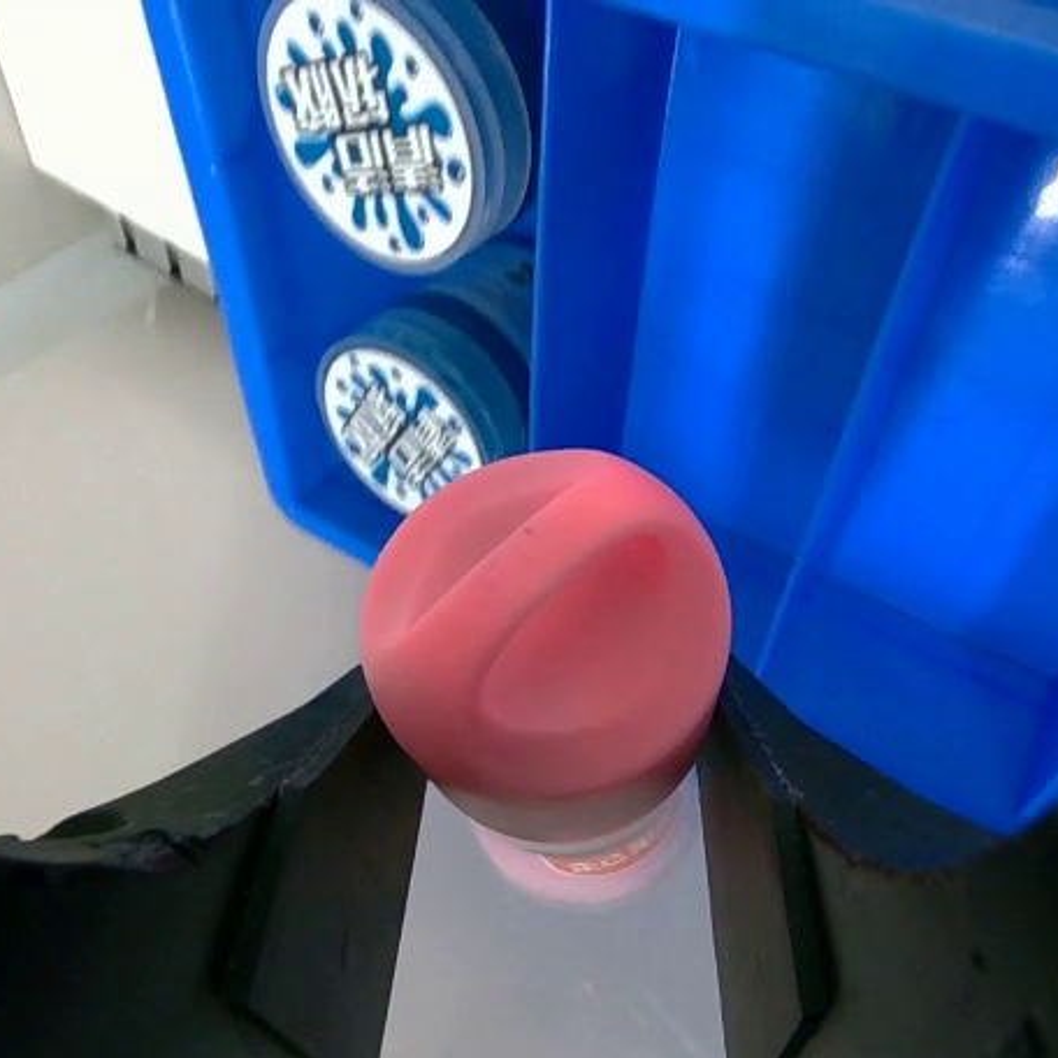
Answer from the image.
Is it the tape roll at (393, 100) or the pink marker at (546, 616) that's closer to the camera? The pink marker.
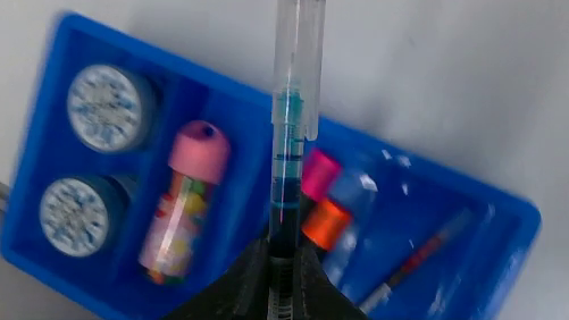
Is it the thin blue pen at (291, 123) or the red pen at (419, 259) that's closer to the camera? The thin blue pen.
